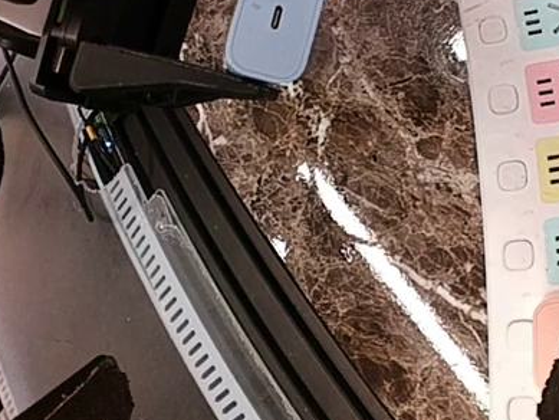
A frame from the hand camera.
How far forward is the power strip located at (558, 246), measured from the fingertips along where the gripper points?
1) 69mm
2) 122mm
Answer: 2
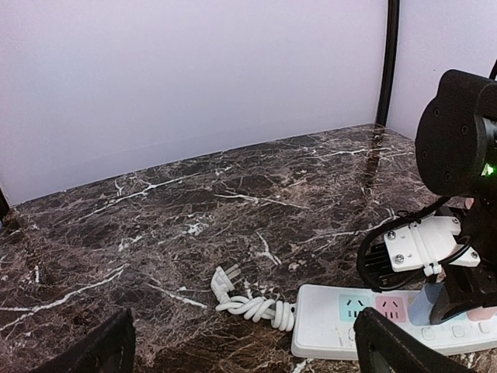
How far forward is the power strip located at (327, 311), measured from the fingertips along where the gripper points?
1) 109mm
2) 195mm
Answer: 1
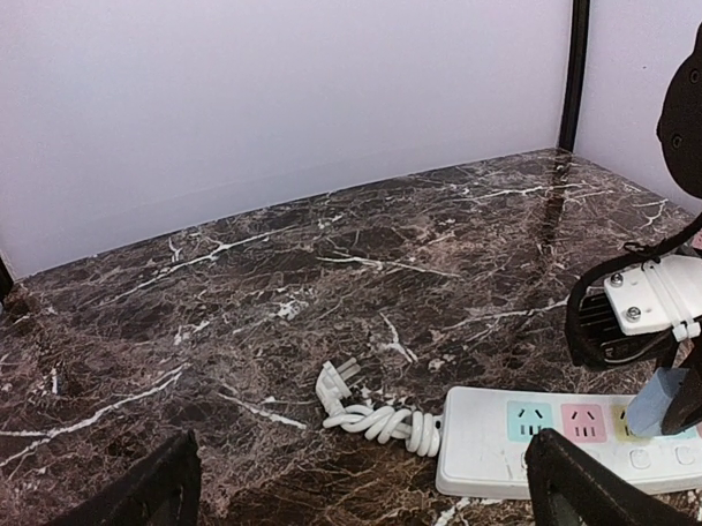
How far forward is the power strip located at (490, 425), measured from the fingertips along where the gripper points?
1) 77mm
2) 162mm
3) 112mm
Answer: 3
